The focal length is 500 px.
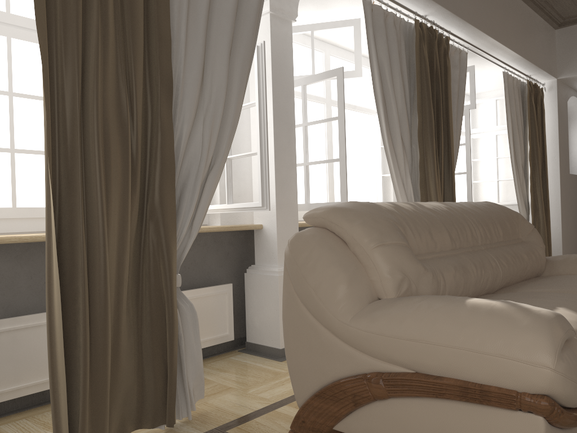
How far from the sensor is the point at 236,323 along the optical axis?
128 inches

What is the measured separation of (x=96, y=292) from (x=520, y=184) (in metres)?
4.71

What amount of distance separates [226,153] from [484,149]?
4.81 metres

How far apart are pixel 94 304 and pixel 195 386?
669 mm

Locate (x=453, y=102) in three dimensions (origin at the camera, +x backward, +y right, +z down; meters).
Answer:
(-4.04, 1.34, -0.92)

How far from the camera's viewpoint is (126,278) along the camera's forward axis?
1.85 m

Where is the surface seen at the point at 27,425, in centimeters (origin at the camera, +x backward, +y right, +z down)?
(-210, -110, 88)

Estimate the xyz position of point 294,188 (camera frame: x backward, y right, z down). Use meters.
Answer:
(-3.16, 0.04, -0.18)

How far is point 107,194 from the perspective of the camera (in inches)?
69.9

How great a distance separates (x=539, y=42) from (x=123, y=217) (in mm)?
5000

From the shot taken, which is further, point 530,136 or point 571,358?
point 530,136

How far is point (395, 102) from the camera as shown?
3.34 metres

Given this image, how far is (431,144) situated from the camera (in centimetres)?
348

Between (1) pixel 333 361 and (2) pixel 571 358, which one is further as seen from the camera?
(1) pixel 333 361

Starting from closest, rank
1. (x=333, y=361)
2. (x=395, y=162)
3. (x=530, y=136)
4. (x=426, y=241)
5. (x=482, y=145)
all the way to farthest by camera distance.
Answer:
(x=333, y=361), (x=426, y=241), (x=395, y=162), (x=530, y=136), (x=482, y=145)

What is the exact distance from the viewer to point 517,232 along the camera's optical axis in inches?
114

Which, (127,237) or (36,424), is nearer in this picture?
(127,237)

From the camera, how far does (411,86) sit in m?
3.58

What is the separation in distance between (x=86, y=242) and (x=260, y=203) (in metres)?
1.11

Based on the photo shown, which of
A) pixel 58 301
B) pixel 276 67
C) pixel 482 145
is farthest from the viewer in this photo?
pixel 482 145

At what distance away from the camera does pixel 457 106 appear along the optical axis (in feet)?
13.3

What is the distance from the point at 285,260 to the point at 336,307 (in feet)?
1.09

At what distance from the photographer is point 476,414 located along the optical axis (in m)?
1.42
